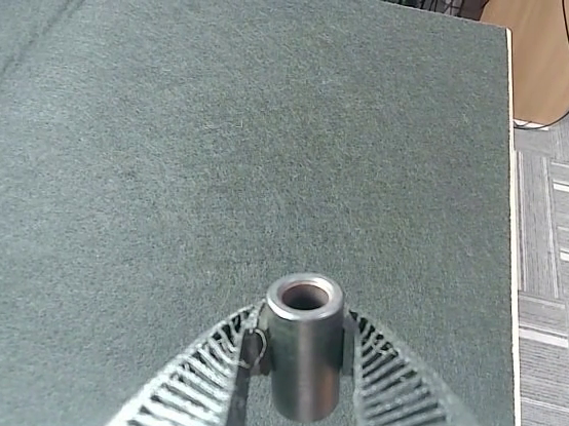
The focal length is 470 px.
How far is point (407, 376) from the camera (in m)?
0.10
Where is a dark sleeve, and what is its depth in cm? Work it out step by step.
Position in the image: (305, 355)
Opposite edges: (266, 345), (343, 349)
Size in the image = √((343 − 266)² + (349 − 345)²) = 77 px
Physical size ≈ 2.0 cm
Distance from the camera = focal length × physical size ÷ size in the image = 470 × 2.0 ÷ 77 = 12.2 cm
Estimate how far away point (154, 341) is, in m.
0.19
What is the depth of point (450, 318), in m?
0.21
